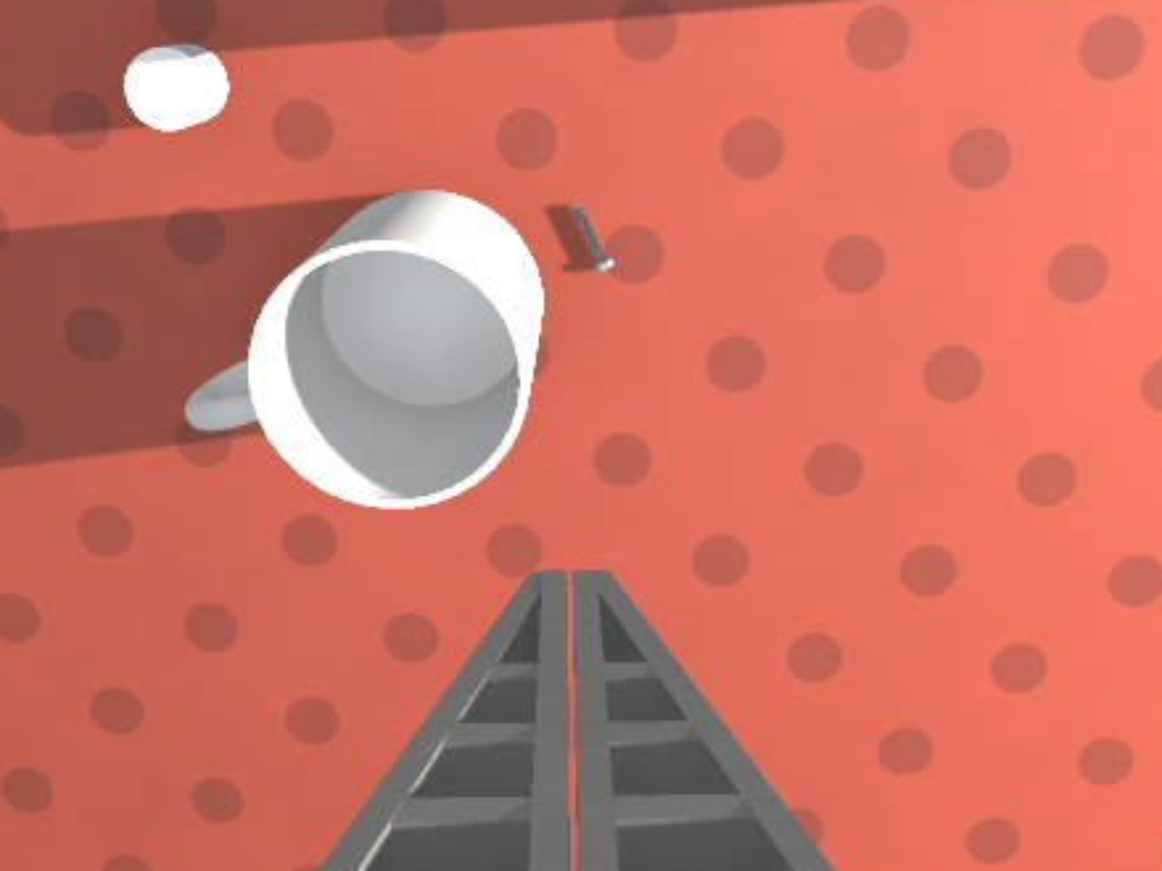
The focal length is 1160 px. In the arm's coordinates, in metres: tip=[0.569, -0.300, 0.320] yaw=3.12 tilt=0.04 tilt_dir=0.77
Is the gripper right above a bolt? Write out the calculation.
Bolt: pixel (590, 238)
Going straight down, the gripper lands at: (586, 226)
Gap right in the image ≈ 0.001 m
Gap up in the image ≈ -0.005 m
Image right, in the arm's axes = (cos(yaw), sin(yaw)) = (cos(3.12), sin(3.12)) = (-1.000, 0.022)
Image up, in the arm's axes = (-sin(yaw), cos(yaw)) = (-0.022, -1.000)
Move = gap right × image right + gap up × image up = 0.001 × (-1.000, 0.022) + (-0.005) × (-0.022, -1.000) = (-0.001, 0.005) m
New position = tip + move = (0.569, -0.300) + (-0.001, 0.005) = (0.568, -0.295) m
Length of the move = √((-0.001)² + 0.005²) = 0.005 m
Lined up (within 0.02 m)? 0.005 < 0.02, so yes
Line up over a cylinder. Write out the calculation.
Cylinder: pixel (175, 85)
Going straight down, the gripper lands at: (586, 226)
Gap right in the image ≈ -0.142 m
Gap up in the image ≈ 0.054 m
Image right, in the arm's axes = (cos(yaw), sin(yaw)) = (cos(3.12), sin(3.12)) = (-1.000, 0.022)
Image up, in the arm's axes = (-sin(yaw), cos(yaw)) = (-0.022, -1.000)
Move = gap right × image right + gap up × image up = -0.142 × (-1.000, 0.022) + 0.054 × (-0.022, -1.000) = (0.141, -0.057) m
New position = tip + move = (0.569, -0.300) + (0.141, -0.057) = (0.710, -0.357) m
Length of the move = √(0.141² + (-0.057)²) = 0.152 m
Lined up already (within 0.02 m)? 0.152 ≥ 0.02, so no
